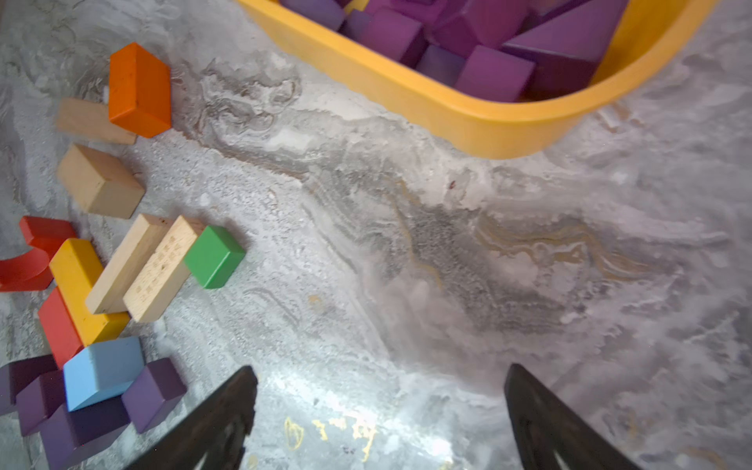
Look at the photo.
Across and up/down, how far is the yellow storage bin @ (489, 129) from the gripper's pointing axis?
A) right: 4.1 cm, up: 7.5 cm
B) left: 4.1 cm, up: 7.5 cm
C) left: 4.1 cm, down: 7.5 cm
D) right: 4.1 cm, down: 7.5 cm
A
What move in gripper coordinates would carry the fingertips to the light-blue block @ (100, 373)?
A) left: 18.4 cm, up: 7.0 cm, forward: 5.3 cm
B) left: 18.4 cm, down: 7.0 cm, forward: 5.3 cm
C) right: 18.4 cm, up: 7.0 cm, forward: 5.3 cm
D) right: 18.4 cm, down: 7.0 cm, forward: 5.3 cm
B
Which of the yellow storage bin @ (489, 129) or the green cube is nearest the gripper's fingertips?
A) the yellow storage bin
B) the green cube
A
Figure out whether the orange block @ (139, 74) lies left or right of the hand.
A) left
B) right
A
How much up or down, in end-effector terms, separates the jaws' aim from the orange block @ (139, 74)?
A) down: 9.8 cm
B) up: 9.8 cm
B
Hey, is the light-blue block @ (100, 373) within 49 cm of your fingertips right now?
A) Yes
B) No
A
